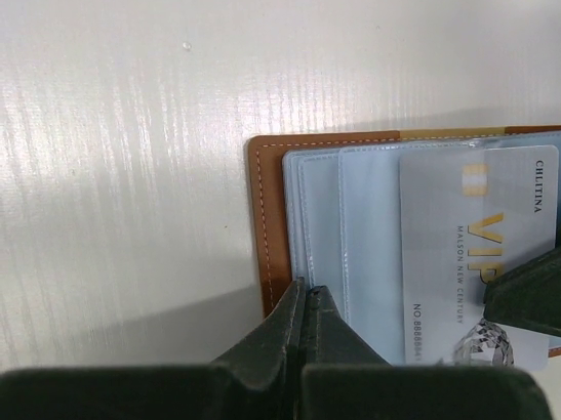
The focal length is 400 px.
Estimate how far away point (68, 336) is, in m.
0.12
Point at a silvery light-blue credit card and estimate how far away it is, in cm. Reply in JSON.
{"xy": [477, 206], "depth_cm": 14.2}
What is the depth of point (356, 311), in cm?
15.4
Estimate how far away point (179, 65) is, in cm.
12.6
